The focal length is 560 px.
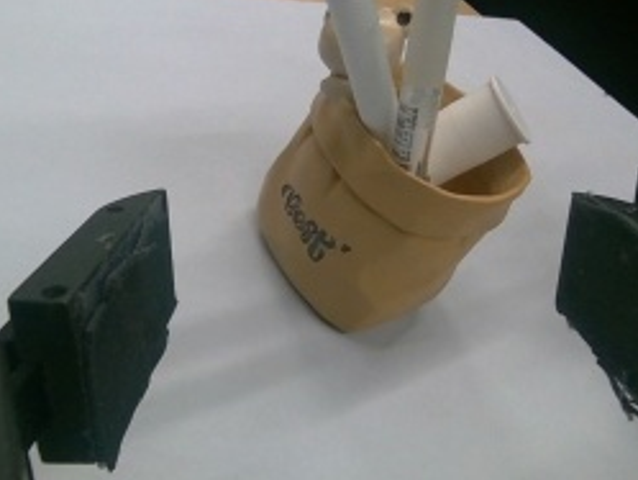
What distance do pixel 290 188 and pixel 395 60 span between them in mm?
59

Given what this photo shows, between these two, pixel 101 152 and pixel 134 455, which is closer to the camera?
pixel 134 455

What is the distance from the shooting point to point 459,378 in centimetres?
22.2

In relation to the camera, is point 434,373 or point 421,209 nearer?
point 421,209

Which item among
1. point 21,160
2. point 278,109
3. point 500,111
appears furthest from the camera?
point 278,109

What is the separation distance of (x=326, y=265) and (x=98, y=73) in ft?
0.533

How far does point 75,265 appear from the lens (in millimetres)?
72

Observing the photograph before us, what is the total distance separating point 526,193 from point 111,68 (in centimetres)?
24.8

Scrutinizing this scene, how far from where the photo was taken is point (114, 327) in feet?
0.245

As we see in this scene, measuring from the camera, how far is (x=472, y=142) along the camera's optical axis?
18.9cm

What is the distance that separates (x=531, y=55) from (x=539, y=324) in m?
0.345

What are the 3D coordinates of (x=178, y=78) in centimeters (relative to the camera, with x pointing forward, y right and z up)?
(29.1, -7.5, 8.6)

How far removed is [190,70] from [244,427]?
7.91 inches

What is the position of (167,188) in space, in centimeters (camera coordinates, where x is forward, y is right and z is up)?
(23.5, -6.4, 2.2)

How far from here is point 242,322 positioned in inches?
8.02

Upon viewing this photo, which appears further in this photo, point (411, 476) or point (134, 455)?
point (411, 476)

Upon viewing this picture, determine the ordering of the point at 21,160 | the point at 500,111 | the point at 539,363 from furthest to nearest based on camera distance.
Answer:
1. the point at 539,363
2. the point at 21,160
3. the point at 500,111

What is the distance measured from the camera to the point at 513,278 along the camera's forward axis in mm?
279

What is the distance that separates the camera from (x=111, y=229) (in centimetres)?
8.1

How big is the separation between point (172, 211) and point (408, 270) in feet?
0.328

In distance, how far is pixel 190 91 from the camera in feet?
0.945

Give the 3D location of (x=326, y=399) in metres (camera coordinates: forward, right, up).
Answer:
(0.195, 0.003, -0.055)

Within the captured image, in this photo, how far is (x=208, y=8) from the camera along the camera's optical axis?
0.355 m
